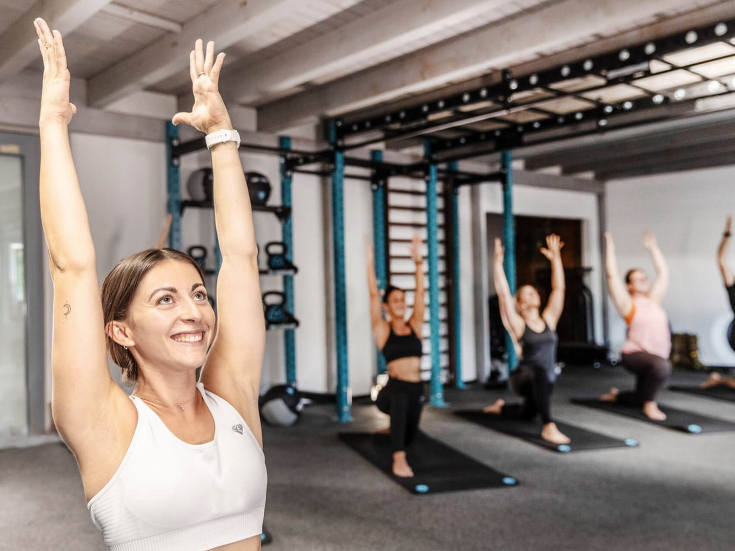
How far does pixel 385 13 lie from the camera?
3.91 metres

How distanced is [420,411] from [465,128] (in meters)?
3.69

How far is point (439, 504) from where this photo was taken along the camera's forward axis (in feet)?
11.5

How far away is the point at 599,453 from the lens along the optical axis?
4480mm

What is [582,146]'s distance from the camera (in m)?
8.07

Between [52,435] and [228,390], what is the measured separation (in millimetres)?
4718

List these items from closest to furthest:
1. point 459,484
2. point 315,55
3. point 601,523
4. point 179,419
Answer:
point 179,419 < point 601,523 < point 459,484 < point 315,55

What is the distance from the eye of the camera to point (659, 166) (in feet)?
30.1

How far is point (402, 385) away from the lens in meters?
4.33

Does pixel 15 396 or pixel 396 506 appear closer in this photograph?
pixel 396 506

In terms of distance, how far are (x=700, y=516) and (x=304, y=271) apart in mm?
4243

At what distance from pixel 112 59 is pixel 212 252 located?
1847 mm

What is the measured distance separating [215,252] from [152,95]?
1529 millimetres

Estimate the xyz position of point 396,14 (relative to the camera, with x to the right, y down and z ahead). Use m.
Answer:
(0.18, -1.60, 3.83)

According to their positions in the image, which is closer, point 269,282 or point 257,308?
point 257,308

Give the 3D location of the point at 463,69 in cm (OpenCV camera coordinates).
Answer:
(68, -146, 443)

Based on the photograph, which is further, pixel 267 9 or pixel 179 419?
pixel 267 9

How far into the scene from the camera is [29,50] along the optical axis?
410 centimetres

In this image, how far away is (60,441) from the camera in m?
5.13

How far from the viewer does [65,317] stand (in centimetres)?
89

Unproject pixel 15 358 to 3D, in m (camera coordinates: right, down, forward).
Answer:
(-2.84, 0.67, 5.05)

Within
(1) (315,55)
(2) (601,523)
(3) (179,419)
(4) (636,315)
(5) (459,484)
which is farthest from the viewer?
(4) (636,315)

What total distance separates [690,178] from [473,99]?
5.98 m
